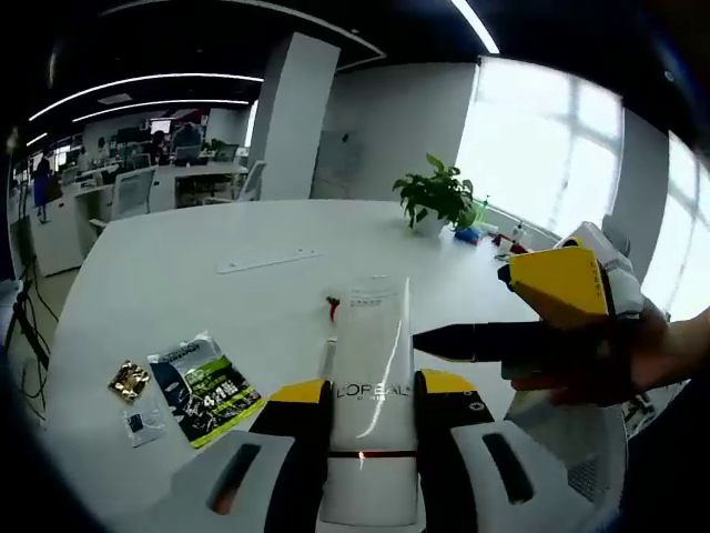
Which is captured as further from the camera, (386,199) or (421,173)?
(386,199)

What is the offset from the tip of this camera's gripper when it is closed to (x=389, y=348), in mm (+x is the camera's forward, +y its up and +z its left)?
(-14, 10, -18)

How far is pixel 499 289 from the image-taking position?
68.7cm

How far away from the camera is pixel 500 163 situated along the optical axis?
6.310 feet

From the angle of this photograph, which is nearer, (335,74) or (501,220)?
(501,220)

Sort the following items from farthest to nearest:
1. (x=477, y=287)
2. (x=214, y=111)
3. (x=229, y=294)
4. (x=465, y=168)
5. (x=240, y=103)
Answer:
(x=240, y=103) → (x=214, y=111) → (x=465, y=168) → (x=477, y=287) → (x=229, y=294)

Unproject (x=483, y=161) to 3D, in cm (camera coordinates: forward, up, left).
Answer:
(205.9, 111.0, -131.2)

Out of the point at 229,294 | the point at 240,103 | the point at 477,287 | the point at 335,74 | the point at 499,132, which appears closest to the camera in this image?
the point at 229,294

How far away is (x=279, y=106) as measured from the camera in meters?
2.253

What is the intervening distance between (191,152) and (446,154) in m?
3.492

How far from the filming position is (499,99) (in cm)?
168.8

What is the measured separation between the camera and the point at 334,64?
2.304 metres

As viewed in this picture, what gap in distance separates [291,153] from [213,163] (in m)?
1.114

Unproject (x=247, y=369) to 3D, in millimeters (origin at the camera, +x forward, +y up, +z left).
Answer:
(280, -144, 156)

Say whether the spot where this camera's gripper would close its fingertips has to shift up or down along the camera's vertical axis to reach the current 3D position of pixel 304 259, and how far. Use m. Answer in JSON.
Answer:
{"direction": "up", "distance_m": 0.069}

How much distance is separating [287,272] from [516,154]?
7.949 feet

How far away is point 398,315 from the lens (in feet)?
0.423

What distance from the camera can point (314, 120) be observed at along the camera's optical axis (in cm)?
265.2

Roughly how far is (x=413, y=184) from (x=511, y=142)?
1763mm

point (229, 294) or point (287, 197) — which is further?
point (287, 197)

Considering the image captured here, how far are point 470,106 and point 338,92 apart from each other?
236.5cm

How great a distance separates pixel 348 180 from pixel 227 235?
304.1cm

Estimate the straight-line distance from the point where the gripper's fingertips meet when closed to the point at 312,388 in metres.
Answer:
0.036

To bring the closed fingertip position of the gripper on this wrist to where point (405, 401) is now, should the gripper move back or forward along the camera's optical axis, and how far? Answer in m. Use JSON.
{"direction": "back", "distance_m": 0.035}

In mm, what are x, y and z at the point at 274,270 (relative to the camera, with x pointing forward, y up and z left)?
(524, -9, 198)

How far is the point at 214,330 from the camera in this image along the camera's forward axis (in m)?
0.321

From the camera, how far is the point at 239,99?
169.40 inches
